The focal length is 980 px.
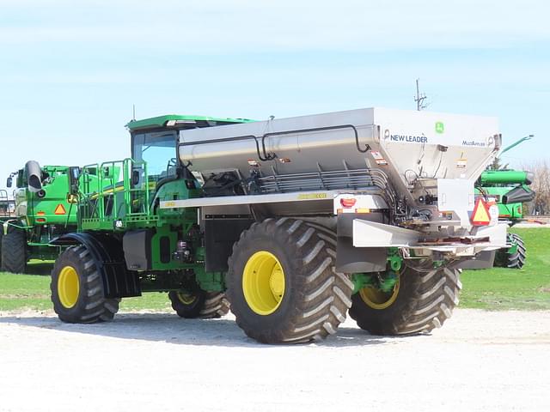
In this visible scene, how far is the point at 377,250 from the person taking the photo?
39.0ft

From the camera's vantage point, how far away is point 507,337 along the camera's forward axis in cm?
1304

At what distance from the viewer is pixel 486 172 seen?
32.6 meters

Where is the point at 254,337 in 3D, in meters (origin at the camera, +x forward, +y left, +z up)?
(12.58, 0.26, -1.70)

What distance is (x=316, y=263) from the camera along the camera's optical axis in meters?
12.0

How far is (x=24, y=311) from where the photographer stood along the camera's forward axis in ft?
57.9

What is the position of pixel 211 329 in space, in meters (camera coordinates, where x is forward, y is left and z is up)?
(14.83, 0.96, -1.88)

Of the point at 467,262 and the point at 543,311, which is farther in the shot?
the point at 543,311

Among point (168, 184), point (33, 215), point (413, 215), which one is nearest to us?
point (413, 215)

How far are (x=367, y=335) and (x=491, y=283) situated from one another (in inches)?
379

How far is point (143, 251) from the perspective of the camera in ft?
48.5

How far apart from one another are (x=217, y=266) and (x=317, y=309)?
226cm

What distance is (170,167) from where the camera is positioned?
49.1 ft

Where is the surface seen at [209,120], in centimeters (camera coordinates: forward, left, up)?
(1508, 102, 132)

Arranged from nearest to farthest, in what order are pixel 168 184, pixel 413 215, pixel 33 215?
pixel 413 215, pixel 168 184, pixel 33 215

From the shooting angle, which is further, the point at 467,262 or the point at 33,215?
the point at 33,215

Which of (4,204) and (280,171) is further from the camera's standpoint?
(4,204)

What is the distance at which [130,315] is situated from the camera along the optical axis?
17.5 m

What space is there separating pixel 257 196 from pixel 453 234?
2.56 meters

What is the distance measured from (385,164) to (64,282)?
6.45 metres

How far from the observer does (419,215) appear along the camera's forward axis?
12.1 meters

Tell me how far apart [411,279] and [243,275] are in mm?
2389

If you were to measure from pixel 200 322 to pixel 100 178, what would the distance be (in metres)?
2.89
